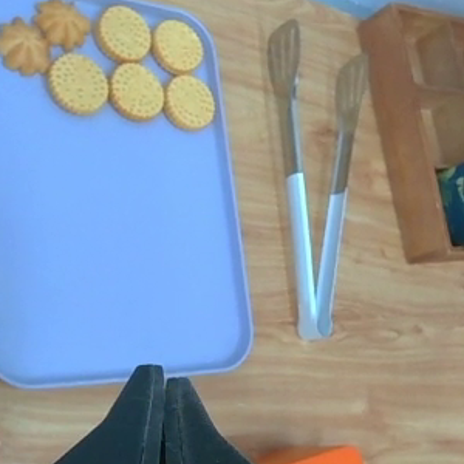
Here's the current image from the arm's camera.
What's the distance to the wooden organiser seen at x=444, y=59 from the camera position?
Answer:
It's about 719 mm away.
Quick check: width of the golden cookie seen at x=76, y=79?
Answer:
It's about 46 mm across.
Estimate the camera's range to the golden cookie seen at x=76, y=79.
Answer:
Looks like 503 mm.
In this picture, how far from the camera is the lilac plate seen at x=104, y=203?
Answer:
About 504 mm.
